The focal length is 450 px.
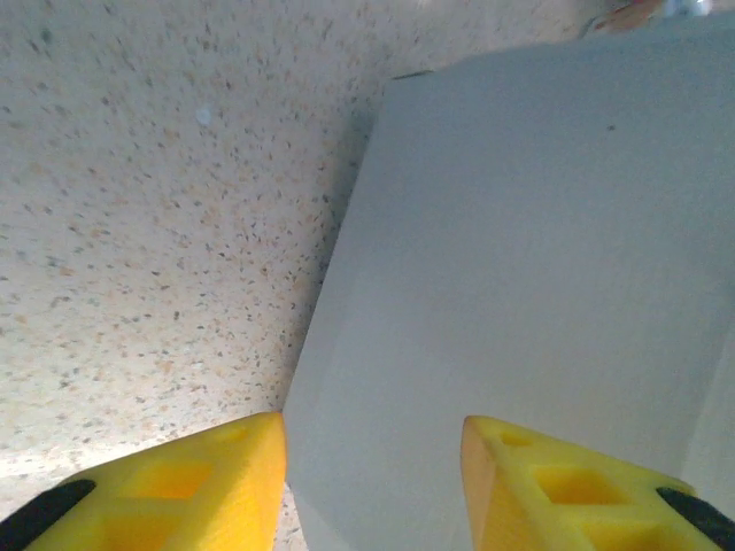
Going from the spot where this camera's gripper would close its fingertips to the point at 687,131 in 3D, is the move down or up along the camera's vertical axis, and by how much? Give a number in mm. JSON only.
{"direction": "up", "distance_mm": 71}

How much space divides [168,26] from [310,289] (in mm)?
141

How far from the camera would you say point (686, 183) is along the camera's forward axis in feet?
0.359

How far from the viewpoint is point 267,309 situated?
0.233 meters

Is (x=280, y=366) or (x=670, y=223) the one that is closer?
(x=670, y=223)

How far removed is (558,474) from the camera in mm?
70

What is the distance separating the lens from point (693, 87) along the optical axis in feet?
0.371

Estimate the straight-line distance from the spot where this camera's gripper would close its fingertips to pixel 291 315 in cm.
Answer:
15.4

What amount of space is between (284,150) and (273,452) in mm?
178

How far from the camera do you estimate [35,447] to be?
0.608 feet

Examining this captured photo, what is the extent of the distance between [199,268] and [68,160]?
0.069 m

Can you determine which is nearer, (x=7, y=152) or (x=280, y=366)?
(x=7, y=152)

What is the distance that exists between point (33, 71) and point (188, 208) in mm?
76

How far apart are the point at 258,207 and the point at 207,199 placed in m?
0.026

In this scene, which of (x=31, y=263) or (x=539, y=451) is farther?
(x=31, y=263)

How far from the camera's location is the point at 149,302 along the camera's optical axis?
0.204 metres

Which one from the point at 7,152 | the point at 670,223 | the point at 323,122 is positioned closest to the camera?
the point at 670,223

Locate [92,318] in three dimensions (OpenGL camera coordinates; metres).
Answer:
(-0.119, -0.019, -0.192)

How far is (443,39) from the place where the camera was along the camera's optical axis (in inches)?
10.94

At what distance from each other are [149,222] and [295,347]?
0.097 meters

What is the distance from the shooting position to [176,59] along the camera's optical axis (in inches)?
7.88

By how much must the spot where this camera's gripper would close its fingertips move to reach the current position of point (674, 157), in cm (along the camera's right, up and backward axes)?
(7.7, 6.4, -1.9)

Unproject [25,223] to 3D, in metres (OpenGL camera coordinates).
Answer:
(-0.137, 0.021, -0.177)

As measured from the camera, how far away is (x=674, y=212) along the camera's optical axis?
11.0 cm

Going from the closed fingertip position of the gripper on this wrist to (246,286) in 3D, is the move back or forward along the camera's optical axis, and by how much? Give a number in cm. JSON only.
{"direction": "forward", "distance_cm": 13.3}

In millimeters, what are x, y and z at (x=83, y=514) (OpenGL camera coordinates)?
(-36, -30, -56)

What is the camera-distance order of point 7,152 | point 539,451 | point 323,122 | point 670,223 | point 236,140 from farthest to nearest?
point 323,122
point 236,140
point 7,152
point 670,223
point 539,451
